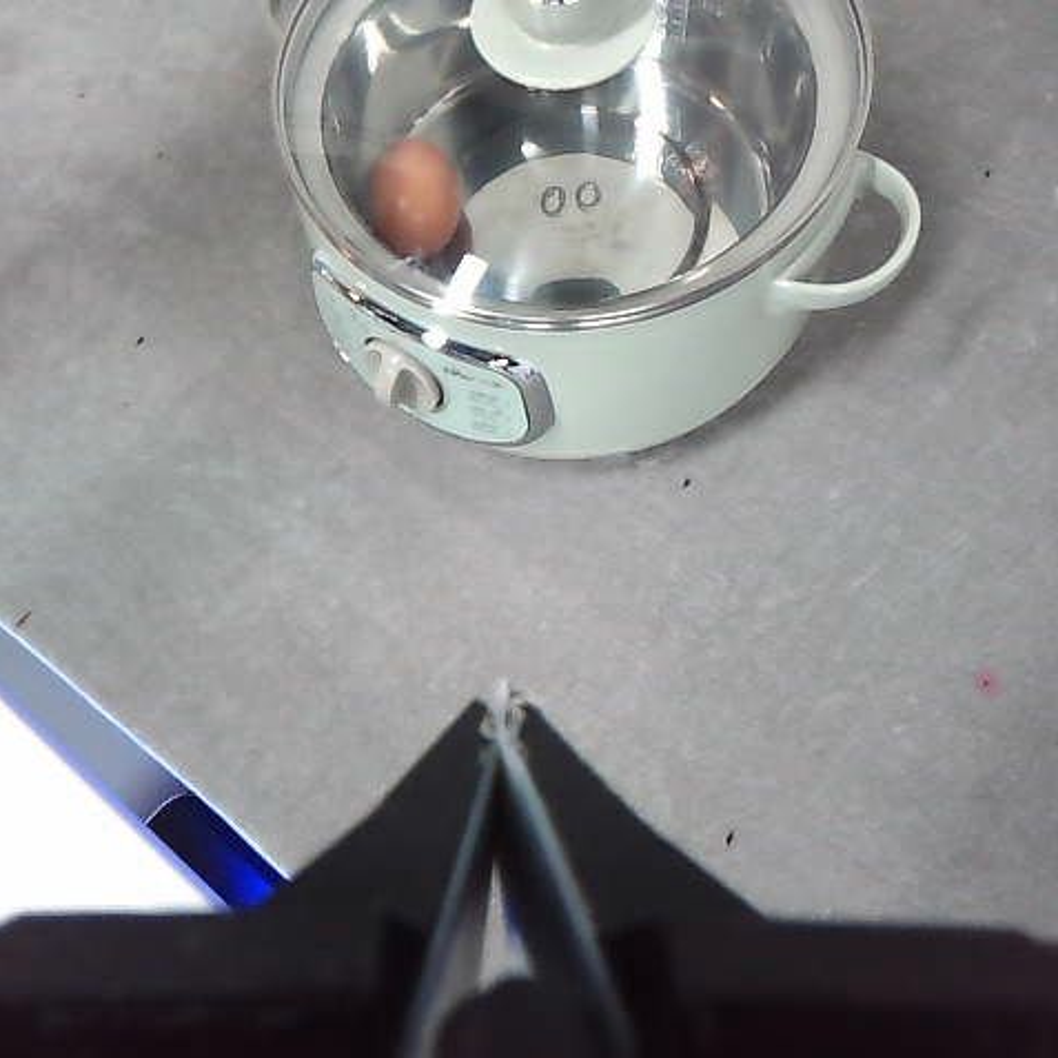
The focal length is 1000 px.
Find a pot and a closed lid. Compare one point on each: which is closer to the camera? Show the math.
Pot: at (624, 375), depth ≈ 39.8 cm
Closed lid: at (715, 112), depth ≈ 47.2 cm
Comparison: 39.8 < 47.2
Closer: pot
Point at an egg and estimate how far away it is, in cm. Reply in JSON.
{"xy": [420, 194], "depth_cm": 46.8}
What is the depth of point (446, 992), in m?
0.088
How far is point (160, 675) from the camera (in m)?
0.472
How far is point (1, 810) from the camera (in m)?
0.454
